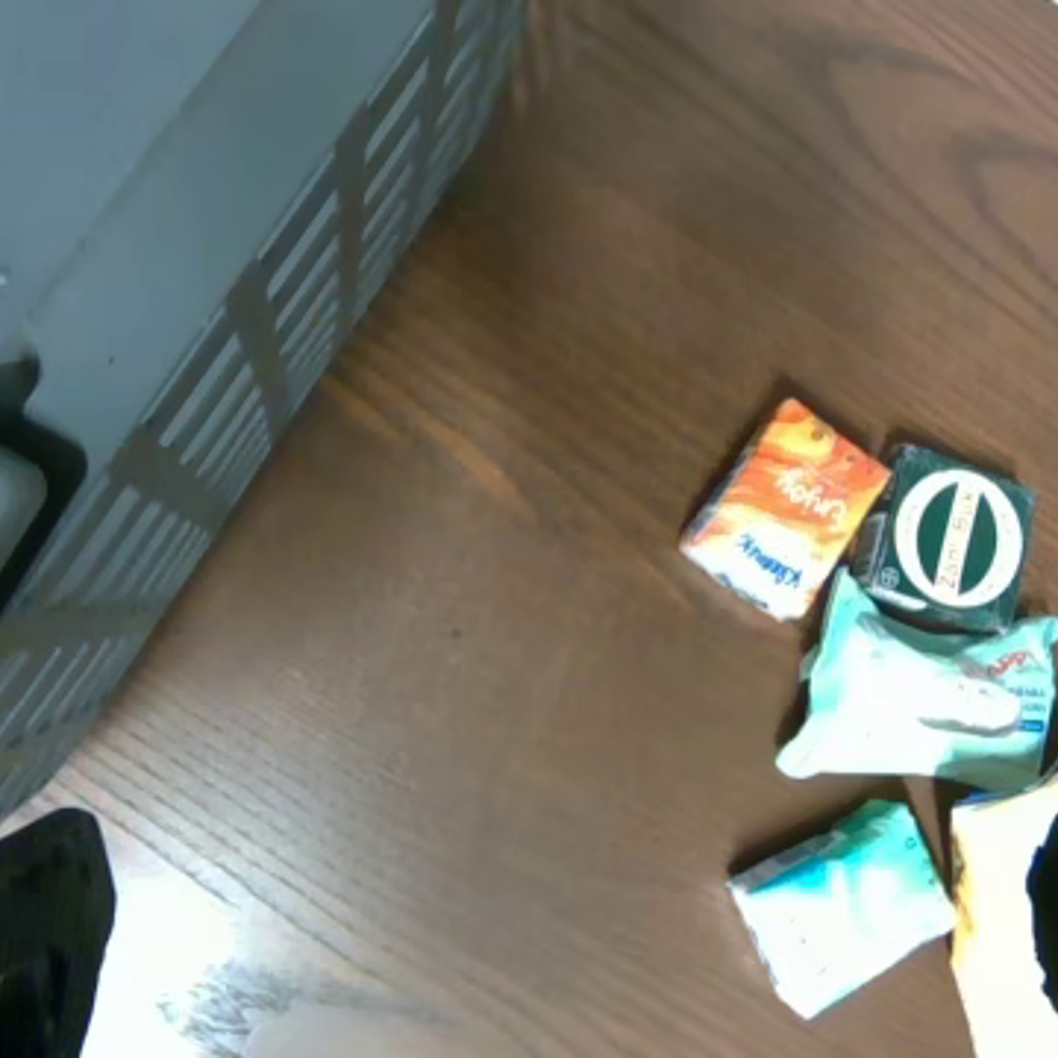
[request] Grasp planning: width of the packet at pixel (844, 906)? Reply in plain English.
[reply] Side to side, the width of the packet at pixel (844, 906) is about 7.4 cm.
